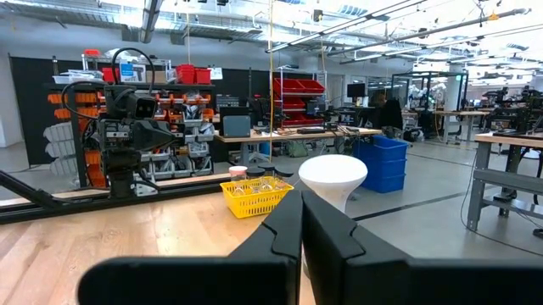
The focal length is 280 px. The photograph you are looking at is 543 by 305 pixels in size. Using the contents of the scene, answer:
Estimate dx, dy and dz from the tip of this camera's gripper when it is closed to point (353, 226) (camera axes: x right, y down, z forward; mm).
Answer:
(11, 1, -36)

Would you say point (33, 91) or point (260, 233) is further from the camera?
point (33, 91)

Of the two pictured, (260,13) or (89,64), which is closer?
(89,64)

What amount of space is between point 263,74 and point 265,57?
63.9 cm

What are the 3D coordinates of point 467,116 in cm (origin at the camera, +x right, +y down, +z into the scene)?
(381.8, -73.7, 535.0)

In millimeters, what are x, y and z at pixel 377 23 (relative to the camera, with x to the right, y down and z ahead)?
(1923, -2393, 4989)

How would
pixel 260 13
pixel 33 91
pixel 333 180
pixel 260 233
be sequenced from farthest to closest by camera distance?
pixel 260 13 > pixel 33 91 > pixel 333 180 > pixel 260 233

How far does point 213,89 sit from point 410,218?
2.111 m

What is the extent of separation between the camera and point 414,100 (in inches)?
217.25

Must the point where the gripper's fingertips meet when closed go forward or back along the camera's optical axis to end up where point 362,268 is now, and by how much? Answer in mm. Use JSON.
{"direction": "back", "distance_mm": 59}

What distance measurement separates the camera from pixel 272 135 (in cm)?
253.6

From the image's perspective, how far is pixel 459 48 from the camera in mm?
5239

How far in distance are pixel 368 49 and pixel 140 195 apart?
566.0 centimetres

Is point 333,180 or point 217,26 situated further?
point 217,26

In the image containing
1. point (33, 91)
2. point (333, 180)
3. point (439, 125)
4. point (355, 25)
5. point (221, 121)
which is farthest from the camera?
point (439, 125)

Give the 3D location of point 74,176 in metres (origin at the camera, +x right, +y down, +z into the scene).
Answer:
(-1.743, 0.199, 2.388)

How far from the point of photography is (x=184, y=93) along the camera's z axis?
2.226m

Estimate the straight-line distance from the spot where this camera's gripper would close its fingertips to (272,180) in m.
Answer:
0.595

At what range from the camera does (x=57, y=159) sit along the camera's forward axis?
229.1cm

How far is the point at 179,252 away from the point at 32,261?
0.234 m

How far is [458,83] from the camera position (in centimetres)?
526.0

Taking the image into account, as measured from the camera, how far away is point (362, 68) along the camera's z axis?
18.162 ft

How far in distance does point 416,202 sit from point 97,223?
117.12 inches

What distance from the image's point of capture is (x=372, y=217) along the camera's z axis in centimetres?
253.4

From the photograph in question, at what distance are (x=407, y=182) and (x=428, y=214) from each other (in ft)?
3.305

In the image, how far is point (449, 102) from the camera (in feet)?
17.545

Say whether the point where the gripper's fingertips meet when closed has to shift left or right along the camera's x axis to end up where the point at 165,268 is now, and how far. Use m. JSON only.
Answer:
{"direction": "left", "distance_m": 0.024}
